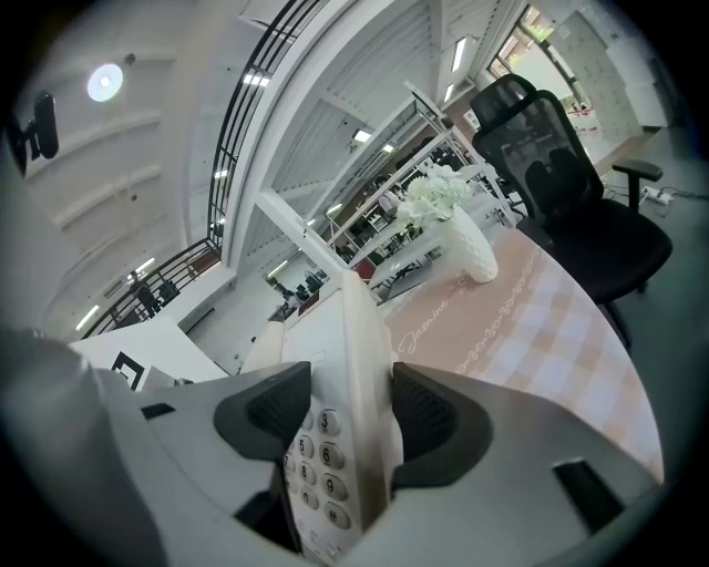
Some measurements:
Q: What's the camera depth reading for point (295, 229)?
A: Around 2.13 meters.
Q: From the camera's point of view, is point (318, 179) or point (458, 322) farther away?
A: Point (318, 179).
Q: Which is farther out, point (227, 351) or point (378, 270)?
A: Point (227, 351).
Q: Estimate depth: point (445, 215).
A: Around 0.24 meters.
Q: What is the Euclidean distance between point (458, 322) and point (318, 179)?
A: Around 4.32 meters.
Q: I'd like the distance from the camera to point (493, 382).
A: Around 0.17 meters.
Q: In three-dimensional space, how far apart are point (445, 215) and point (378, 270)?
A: Around 2.39 meters.
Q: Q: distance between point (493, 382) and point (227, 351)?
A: Around 5.24 meters.
